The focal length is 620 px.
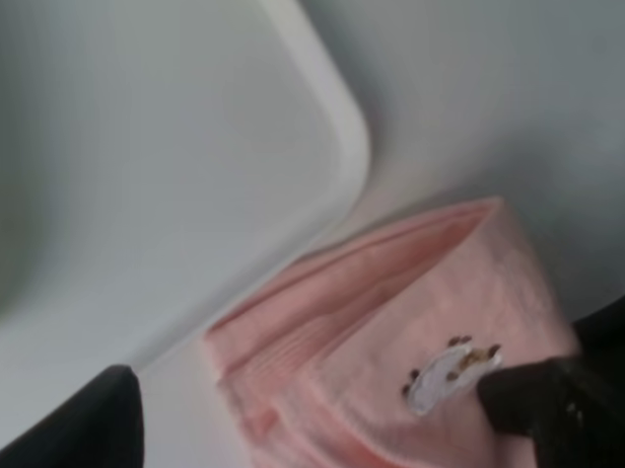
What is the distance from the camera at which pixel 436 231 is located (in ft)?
0.819

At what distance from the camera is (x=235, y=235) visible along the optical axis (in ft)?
0.785

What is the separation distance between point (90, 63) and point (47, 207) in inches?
2.10

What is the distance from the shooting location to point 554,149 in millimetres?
283

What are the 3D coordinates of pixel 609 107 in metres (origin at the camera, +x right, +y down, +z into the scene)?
(0.138, -0.059, 0.291)

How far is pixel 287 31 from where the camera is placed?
241 mm

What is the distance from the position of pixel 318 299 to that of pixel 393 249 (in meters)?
0.037

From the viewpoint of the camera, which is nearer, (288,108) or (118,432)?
(118,432)

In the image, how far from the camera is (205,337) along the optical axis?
23.9 centimetres

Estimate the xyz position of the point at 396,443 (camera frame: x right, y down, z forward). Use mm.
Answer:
(30, 75, 223)

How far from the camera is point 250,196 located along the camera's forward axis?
240 millimetres

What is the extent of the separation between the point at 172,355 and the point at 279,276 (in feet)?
0.165

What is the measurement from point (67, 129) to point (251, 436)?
0.442ft

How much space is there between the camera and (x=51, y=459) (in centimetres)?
7.7

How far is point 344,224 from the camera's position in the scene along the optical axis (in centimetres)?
25.2

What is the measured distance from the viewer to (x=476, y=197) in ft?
0.892

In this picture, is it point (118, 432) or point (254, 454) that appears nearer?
point (118, 432)

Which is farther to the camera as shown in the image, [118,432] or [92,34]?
[92,34]

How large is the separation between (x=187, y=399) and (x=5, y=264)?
0.082 meters

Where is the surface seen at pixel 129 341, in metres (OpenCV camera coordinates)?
(-0.068, 0.040, 0.230)

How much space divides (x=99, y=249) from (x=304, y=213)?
0.258ft
